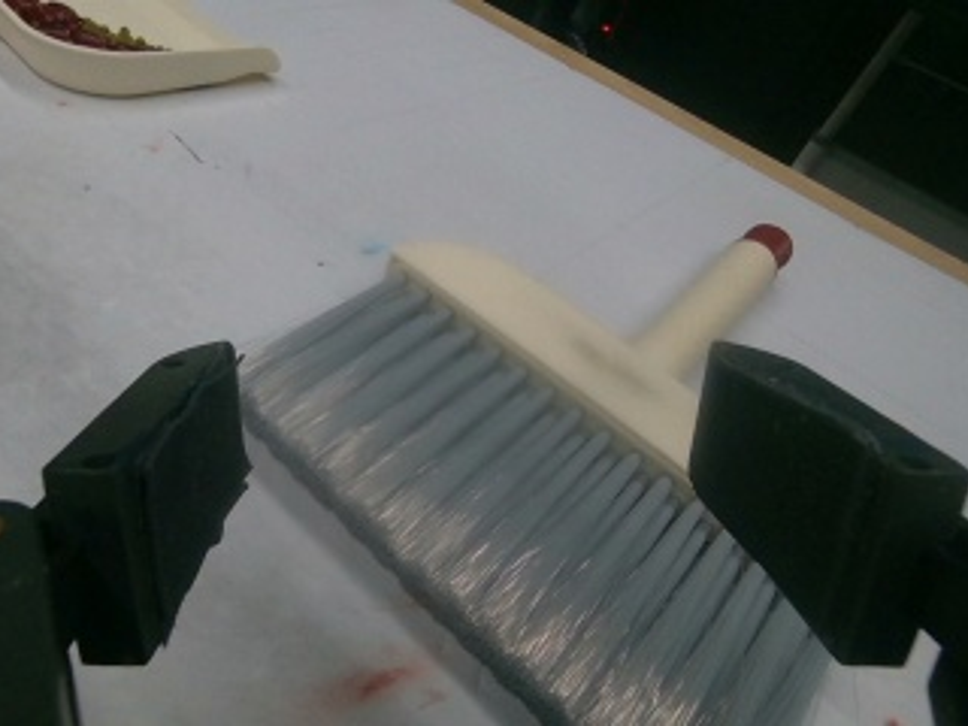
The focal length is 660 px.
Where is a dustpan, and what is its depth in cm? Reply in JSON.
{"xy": [207, 58], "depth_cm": 28.4}
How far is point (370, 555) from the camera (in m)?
0.16
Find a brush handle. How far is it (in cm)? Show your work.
Position in the image: (730, 285)
Opposite edges: (698, 279), (736, 317)
Apparent span = sqrt((736 - 698)**2 + (317 - 279)**2) = 54 px
True span ~ 2.0 cm
Depth = focal length * true span / apparent span = 660 * 2.0 / 54 = 24.4 cm
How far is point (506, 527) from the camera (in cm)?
15.6
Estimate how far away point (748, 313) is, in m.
0.28
